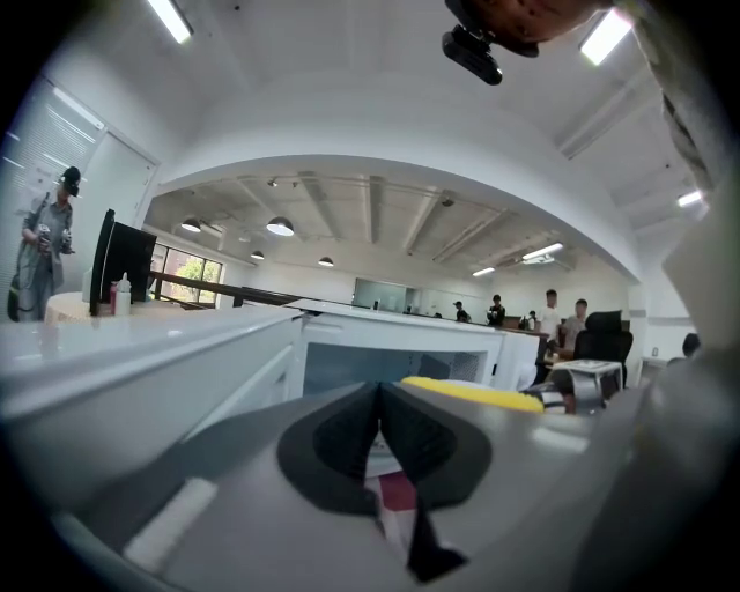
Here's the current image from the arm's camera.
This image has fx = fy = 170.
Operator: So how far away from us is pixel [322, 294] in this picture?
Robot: Approximately 4478 millimetres.
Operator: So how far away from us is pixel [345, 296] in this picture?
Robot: Approximately 4499 millimetres.
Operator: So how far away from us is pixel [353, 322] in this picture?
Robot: Approximately 176 millimetres.
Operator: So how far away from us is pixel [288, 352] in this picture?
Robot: Approximately 112 millimetres.
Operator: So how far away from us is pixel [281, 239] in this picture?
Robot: Approximately 4432 millimetres.
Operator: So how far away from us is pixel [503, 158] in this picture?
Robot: Approximately 1098 millimetres.
